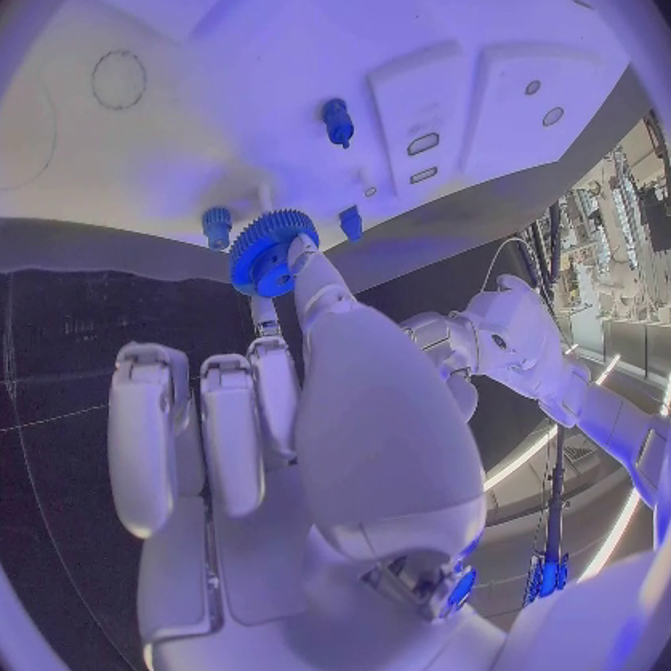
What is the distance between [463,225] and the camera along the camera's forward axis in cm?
33.5

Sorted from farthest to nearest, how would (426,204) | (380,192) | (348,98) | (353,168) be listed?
(426,204) → (380,192) → (353,168) → (348,98)

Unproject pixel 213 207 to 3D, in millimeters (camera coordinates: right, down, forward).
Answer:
(-87, -74, 130)

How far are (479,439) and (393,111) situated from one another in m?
1.34

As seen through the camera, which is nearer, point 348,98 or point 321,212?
point 348,98

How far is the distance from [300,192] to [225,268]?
0.13 meters

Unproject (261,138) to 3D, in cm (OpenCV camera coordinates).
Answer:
(-4.0, -8.8, 9.7)

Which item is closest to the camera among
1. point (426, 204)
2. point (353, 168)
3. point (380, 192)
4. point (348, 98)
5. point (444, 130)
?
point (348, 98)

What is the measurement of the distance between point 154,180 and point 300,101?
3.49 inches

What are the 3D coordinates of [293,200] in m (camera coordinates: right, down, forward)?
(-0.034, -0.089, 0.163)

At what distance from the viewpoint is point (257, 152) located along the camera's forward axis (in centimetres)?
10.5

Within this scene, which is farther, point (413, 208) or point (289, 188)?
point (413, 208)

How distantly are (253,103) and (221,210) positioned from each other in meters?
0.07

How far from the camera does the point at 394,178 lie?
160 mm

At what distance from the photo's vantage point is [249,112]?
0.259 ft

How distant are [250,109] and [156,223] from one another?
0.316 feet

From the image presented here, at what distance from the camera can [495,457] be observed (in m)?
1.08

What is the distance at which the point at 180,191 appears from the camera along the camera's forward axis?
10.2cm

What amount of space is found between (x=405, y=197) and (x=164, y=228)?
0.723 feet

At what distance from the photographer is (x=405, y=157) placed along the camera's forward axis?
0.14 m

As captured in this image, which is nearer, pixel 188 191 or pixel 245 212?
pixel 188 191

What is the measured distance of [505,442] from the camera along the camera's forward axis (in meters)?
1.08

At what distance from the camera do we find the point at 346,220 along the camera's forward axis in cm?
20.0
